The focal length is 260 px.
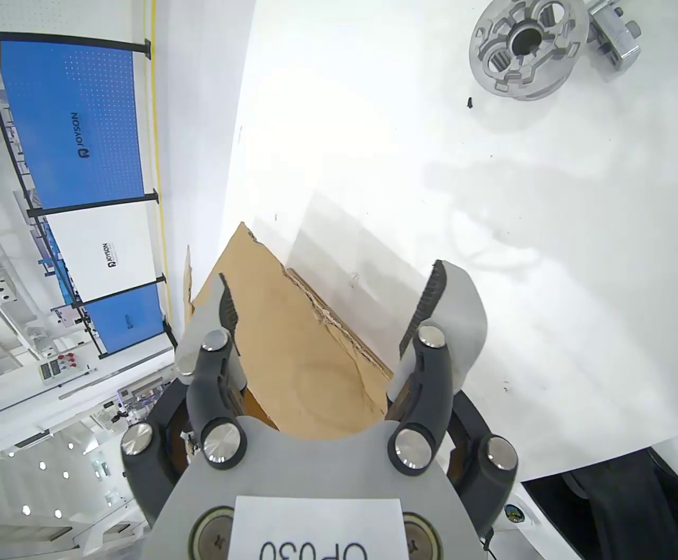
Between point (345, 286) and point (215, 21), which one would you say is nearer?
point (345, 286)

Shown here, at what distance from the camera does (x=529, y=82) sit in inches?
4.90

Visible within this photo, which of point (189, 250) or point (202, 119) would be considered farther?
point (189, 250)

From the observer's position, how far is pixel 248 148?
0.408m

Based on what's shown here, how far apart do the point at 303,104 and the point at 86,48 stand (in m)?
2.682

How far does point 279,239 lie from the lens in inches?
16.54

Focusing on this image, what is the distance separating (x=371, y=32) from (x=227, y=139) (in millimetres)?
1673

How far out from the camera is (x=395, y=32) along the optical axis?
0.692ft

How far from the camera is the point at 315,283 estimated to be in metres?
0.390

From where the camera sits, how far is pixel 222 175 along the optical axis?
1.804m

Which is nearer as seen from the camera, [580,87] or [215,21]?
[580,87]

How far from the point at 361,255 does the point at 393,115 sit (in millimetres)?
152

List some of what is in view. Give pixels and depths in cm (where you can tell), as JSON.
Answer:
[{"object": "small metal block", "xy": [611, 33]}, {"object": "spoked metal wheel", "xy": [523, 47], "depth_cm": 12.1}, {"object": "table", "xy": [371, 131], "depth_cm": 25.6}]

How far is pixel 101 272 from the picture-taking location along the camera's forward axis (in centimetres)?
306.8

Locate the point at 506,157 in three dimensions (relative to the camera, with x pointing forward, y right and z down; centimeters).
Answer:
(18.4, 13.8, -8.5)

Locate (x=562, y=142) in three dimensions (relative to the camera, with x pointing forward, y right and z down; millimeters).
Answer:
(158, 163, -86)

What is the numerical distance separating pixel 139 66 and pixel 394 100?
113.20 inches

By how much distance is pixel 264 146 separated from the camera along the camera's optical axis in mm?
379
